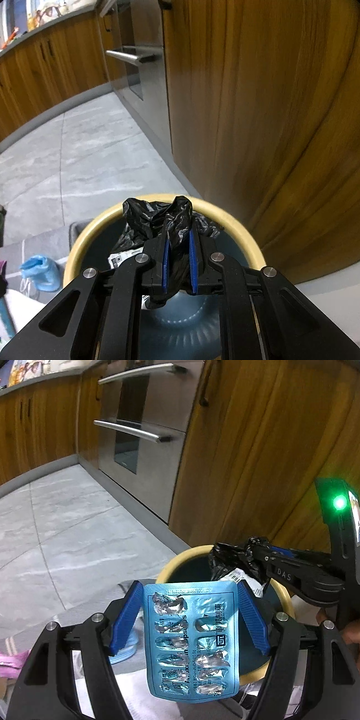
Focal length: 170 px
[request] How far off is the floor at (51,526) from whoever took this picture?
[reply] 62.6 centimetres.
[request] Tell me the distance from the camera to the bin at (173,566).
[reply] 28.3 centimetres.
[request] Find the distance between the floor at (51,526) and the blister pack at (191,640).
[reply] 81.2 centimetres.
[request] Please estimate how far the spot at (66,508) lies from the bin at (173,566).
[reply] 75.0 centimetres.
